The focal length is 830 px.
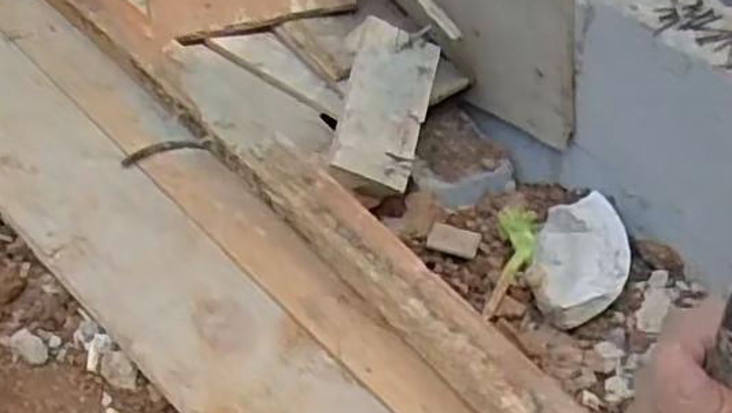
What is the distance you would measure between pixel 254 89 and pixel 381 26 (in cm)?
19.0

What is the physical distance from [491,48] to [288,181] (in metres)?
0.347

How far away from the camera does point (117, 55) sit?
1003 mm

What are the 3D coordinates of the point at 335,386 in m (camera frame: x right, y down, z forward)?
(-0.029, 0.169, 0.777)

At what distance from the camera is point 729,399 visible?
0.287 metres

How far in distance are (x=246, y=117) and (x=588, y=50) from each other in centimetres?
39.5

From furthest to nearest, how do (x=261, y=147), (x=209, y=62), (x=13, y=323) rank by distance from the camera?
(x=209, y=62) > (x=261, y=147) > (x=13, y=323)

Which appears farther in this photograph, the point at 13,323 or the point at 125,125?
the point at 125,125

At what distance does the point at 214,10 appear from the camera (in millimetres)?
1074

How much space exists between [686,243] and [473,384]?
0.335 metres

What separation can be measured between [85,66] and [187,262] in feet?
1.105

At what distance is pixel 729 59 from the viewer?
80.2 cm

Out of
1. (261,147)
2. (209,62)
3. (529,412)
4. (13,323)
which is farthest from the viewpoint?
(209,62)

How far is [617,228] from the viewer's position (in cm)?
91.5

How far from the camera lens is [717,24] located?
0.836 metres

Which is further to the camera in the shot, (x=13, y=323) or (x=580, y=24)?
(x=580, y=24)

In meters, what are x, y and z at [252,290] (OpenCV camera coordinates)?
(-0.114, 0.084, 0.836)

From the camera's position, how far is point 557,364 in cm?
84.6

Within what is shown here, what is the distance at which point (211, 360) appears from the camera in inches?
29.83

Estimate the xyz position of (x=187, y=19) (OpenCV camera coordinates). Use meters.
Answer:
(-0.231, -0.241, 1.080)

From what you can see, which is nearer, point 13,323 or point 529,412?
point 529,412

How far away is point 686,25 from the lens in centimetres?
83.2

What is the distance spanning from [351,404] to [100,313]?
248mm
